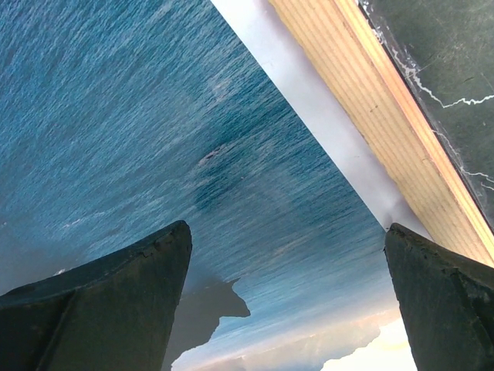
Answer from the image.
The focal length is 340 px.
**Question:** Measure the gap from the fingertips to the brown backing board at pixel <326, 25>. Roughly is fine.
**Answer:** 8 cm

